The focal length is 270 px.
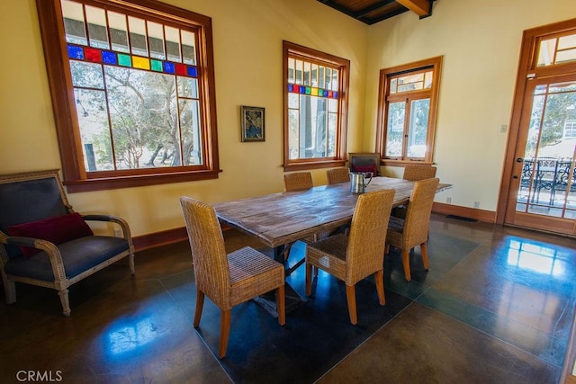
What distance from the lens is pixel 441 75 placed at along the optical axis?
175 inches

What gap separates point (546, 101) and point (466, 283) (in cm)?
297

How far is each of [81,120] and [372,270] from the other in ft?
10.0

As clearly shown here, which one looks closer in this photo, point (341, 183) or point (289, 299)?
point (289, 299)

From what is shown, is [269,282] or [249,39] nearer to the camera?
[269,282]

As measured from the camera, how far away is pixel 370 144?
5.61 meters

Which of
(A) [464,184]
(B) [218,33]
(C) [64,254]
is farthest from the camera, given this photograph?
(A) [464,184]

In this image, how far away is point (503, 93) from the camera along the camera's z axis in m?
3.88

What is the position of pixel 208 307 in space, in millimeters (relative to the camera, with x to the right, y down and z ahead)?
(-629, 909, 2111)

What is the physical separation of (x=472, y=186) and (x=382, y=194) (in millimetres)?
3447

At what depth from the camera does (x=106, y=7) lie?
2658 mm

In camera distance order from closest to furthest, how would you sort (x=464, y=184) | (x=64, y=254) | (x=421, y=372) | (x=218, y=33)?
(x=421, y=372) → (x=64, y=254) → (x=218, y=33) → (x=464, y=184)

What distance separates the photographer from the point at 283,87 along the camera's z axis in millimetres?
4105

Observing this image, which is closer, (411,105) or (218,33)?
(218,33)

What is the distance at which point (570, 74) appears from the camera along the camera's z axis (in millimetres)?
3373

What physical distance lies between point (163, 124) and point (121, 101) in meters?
0.48

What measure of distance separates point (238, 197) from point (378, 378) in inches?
113

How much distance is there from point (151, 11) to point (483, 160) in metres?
4.90

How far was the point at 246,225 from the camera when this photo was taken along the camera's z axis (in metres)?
1.78

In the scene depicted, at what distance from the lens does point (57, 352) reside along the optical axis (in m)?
1.66

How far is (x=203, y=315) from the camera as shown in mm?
2014

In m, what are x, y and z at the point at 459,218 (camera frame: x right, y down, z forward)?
(2.81, 0.43, 4.39)

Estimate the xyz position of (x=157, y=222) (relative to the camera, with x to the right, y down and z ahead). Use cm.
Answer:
(-158, 37, 323)
